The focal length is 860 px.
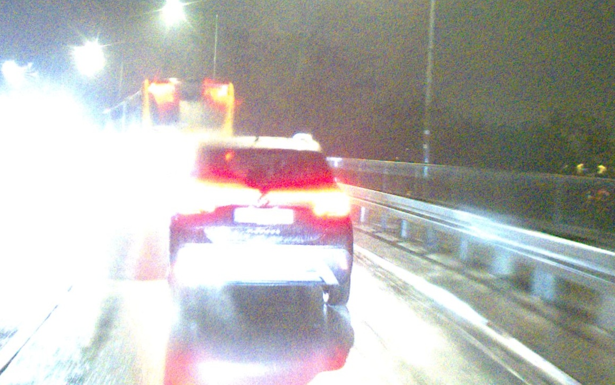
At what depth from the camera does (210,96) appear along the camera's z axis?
2251 centimetres

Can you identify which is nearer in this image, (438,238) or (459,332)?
(459,332)

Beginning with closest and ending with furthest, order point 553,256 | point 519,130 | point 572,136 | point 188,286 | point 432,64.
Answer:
point 188,286 → point 553,256 → point 432,64 → point 519,130 → point 572,136

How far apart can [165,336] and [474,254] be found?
5.08 metres

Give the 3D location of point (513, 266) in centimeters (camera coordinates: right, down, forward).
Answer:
(218, 74, 925)

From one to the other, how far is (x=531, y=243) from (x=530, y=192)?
25.5ft

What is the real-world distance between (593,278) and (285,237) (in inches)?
93.9

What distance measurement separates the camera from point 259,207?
23.1 feet

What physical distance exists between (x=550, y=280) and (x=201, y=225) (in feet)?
10.9

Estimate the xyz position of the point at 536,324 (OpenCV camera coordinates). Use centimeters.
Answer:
(187, 102, 718)

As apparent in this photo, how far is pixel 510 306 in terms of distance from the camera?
788cm

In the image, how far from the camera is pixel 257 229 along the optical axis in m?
6.99

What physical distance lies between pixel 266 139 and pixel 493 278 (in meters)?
3.44

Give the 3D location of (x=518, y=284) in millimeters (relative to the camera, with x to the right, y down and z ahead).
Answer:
(2220, 910, 9212)

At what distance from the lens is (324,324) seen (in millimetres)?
7140

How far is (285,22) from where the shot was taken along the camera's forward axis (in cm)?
694

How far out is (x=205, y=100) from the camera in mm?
22405

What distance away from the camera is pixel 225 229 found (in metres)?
6.95

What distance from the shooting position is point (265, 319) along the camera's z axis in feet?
23.7

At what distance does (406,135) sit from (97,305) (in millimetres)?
43567

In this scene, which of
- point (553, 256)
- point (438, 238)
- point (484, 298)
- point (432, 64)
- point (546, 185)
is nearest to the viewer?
point (553, 256)

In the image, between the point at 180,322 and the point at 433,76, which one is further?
the point at 433,76

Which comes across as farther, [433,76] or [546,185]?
[433,76]
